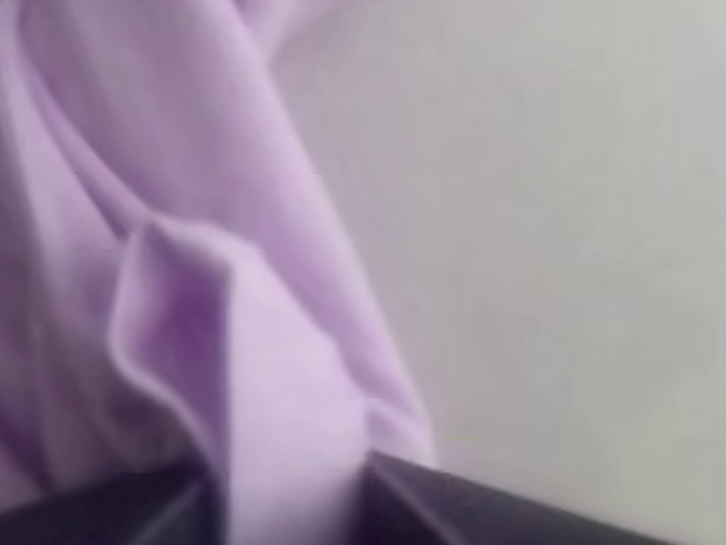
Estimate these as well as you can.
Depth reading at point 443,450? Answer: about 0.130 meters
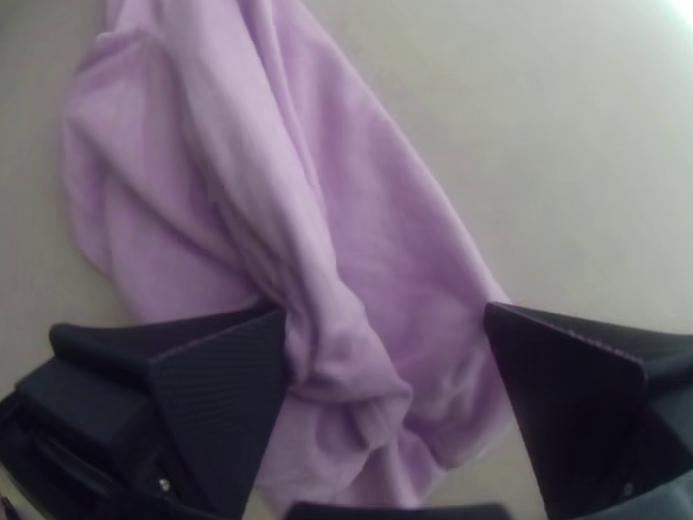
Depth reading at point 446,177? Answer: about 0.134 meters
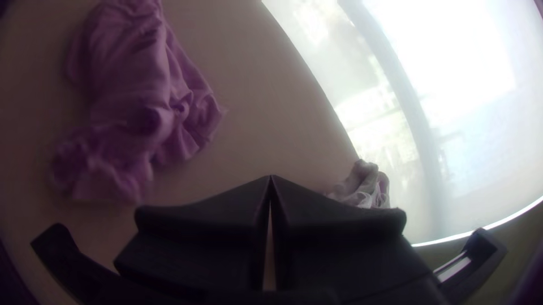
Depth reading at point 315,51? Answer: about 0.532 meters
